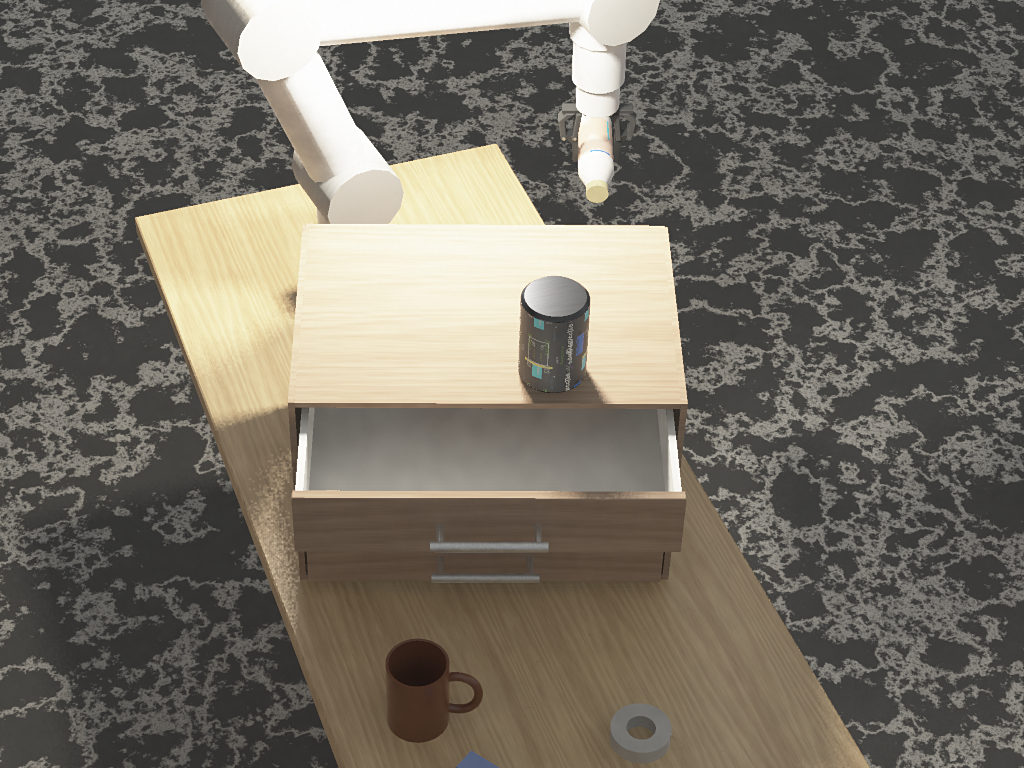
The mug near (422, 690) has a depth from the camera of 2.22 metres.
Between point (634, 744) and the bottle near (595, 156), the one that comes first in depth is point (634, 744).
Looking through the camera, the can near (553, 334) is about 2.20 metres away.
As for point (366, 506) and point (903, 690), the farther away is point (903, 690).
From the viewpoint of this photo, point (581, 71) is 2.74 metres away.
